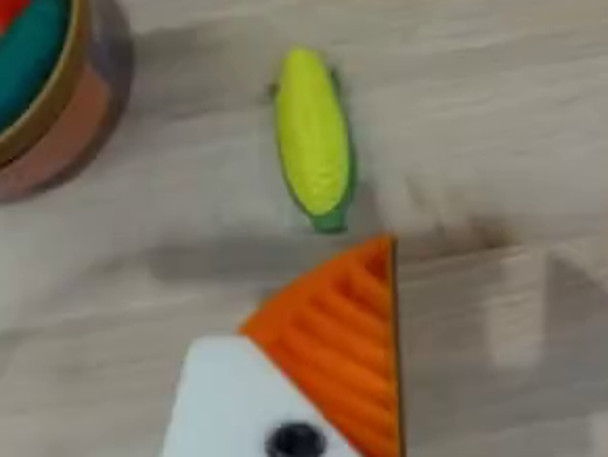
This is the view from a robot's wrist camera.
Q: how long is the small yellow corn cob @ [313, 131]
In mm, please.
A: I make the small yellow corn cob @ [313, 131] about 93 millimeters.
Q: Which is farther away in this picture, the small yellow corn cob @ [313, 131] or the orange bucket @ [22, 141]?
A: Probably the small yellow corn cob.
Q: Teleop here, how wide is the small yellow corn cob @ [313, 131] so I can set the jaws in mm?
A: I'd estimate 37 millimeters.
